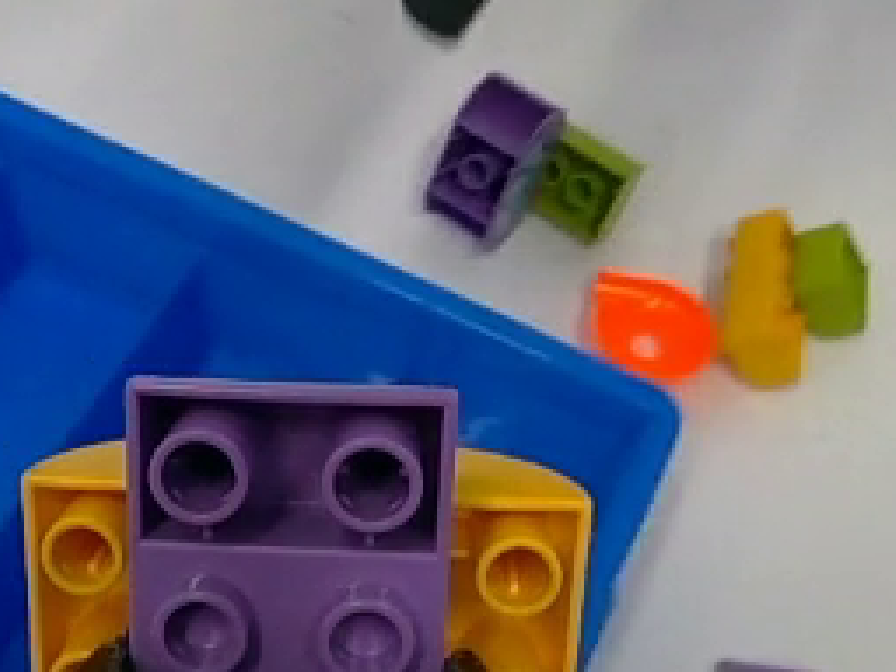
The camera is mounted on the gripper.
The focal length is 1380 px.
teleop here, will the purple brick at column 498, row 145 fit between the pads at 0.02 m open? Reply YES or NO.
NO
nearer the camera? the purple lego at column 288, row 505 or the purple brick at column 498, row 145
It's the purple lego.
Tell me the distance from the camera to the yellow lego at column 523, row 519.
0.15 m, roughly.
